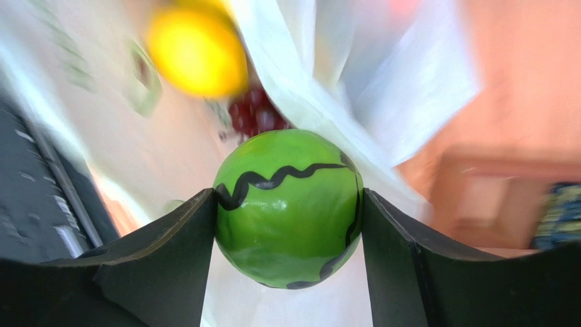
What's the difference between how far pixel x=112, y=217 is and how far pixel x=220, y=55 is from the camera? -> 9.5 centimetres
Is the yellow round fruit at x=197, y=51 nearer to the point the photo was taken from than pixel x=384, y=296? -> nope
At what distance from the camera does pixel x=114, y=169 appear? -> 30.4 centimetres
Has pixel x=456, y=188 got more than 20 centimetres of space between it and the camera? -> yep
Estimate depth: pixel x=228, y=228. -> 12.8 centimetres
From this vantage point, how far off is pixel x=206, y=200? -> 12.9 centimetres
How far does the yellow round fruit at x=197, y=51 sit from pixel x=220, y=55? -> 1.8 centimetres
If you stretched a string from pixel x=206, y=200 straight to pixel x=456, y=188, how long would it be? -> 26.0 centimetres
